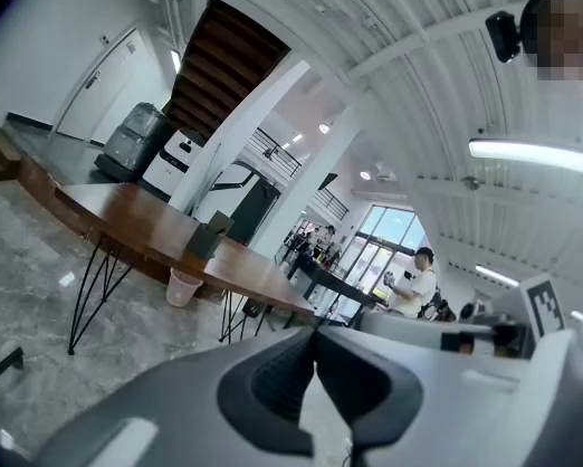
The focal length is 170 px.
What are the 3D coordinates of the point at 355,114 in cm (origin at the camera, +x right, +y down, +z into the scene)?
(66.9, -131.5, 155.7)

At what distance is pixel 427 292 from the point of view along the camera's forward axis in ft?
4.302

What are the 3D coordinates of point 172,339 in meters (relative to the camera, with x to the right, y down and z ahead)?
(-0.782, 0.660, 0.861)

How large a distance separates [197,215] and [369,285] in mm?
6650

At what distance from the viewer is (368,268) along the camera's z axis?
6.729 meters

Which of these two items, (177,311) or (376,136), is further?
(376,136)

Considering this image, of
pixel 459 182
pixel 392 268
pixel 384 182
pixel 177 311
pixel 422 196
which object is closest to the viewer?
pixel 177 311

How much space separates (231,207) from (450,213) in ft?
11.541

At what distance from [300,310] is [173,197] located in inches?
57.10

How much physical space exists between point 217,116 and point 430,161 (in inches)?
129.67

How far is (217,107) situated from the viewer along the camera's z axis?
7.415ft

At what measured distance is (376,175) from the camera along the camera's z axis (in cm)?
670.6

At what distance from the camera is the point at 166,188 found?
1.801 metres

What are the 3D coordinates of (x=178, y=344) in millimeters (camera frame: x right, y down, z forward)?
(-740, 690, 851)

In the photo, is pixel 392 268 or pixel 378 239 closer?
pixel 392 268

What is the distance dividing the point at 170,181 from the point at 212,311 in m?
1.573

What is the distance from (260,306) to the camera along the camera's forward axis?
1598 mm

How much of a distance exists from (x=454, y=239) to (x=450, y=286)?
2189mm

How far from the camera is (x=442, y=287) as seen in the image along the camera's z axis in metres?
3.874

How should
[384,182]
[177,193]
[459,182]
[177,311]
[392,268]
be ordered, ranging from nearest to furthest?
[177,311] → [177,193] → [459,182] → [392,268] → [384,182]

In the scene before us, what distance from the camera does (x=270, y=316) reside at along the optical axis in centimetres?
174.3

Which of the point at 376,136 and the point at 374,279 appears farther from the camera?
the point at 374,279

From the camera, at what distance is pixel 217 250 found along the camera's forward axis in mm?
719
